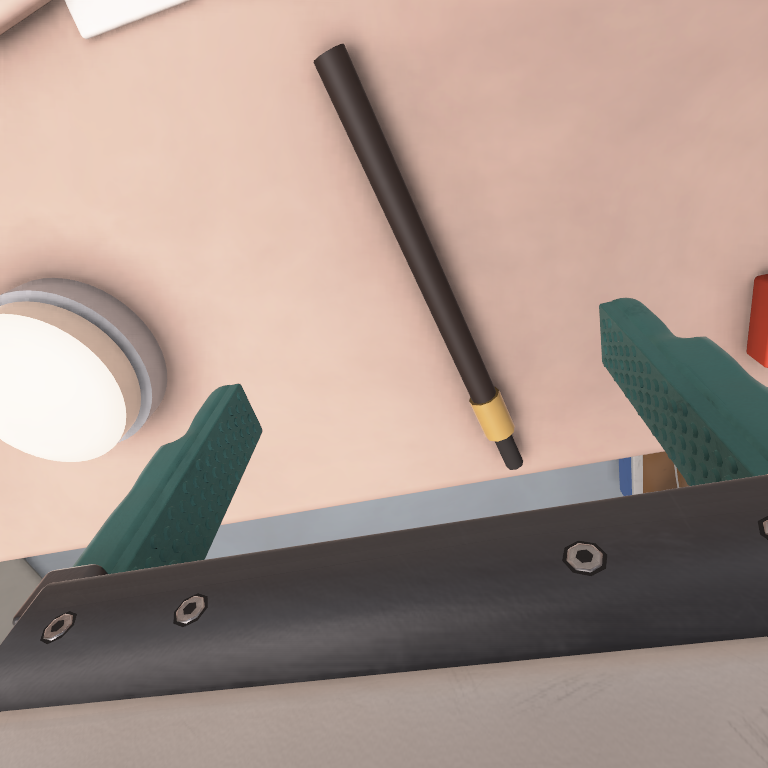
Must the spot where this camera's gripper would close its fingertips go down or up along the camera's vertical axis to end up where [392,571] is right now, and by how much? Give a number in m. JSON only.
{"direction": "down", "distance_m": 0.027}

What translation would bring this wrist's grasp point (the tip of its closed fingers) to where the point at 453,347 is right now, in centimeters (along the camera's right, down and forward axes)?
(3.1, -1.8, 13.1)

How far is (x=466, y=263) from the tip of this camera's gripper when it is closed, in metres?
0.142

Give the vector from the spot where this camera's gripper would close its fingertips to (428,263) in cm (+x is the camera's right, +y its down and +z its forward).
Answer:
(1.4, -6.1, 10.6)

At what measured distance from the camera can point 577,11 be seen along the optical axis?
0.214 m

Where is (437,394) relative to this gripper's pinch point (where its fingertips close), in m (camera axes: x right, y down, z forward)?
(0.025, 0.010, 0.166)

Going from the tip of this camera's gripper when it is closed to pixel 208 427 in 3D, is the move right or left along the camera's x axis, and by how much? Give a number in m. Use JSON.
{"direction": "left", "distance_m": 0.059}

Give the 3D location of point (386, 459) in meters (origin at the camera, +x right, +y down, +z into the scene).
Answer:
(0.002, 0.054, 0.349)

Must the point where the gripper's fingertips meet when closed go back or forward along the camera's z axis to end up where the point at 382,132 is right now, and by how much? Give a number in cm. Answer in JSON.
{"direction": "forward", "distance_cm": 8.2}

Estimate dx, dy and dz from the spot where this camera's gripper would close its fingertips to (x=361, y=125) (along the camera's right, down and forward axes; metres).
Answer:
(-0.020, -0.117, 0.075)

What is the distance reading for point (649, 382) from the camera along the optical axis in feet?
0.362

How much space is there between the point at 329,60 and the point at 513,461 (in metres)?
0.249

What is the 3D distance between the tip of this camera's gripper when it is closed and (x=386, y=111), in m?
0.156

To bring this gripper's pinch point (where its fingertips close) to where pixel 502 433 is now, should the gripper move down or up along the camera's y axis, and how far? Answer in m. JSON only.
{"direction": "down", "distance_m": 0.035}

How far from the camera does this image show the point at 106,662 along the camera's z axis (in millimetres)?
61

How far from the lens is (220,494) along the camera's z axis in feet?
0.435

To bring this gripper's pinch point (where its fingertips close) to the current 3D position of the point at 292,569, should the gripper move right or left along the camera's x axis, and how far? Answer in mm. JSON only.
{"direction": "left", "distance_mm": 22}

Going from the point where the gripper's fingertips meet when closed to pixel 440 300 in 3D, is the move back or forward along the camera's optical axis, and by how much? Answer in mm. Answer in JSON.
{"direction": "forward", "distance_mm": 116}
